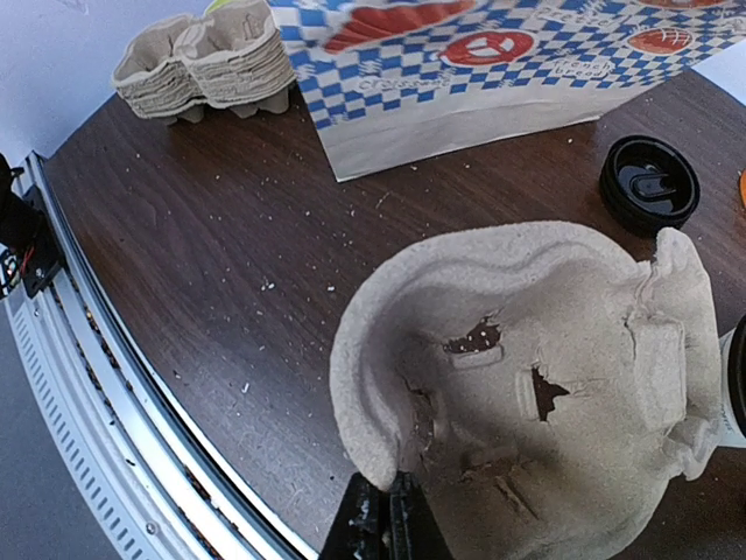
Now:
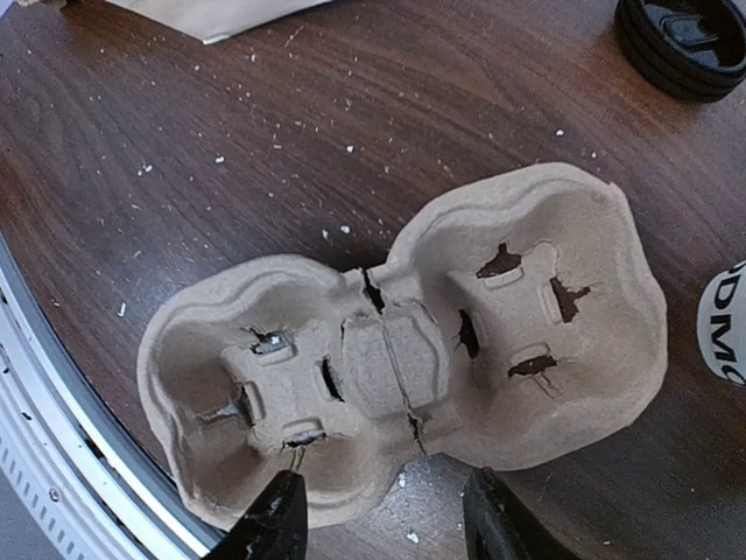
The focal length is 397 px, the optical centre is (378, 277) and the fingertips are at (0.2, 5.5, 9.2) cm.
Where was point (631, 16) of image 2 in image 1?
[608, 185]
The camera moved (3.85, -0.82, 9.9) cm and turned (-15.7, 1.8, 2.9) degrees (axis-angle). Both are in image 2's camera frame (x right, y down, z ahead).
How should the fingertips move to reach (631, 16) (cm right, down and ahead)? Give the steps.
In image 1: (608, 185)
Lens distortion: too large to triangulate
Depth by eye ≈ 15.6 cm
Right of the camera ≈ 14.1 cm
Down from the camera ≈ -14.5 cm
From the fingertips = (right, down, depth) - fingertips = (14.1, -14.5, 15.6) - (0.2, 5.5, 9.2) = (13.9, -20.0, 6.4) cm
If I closed now, would that point be between the fingertips? no
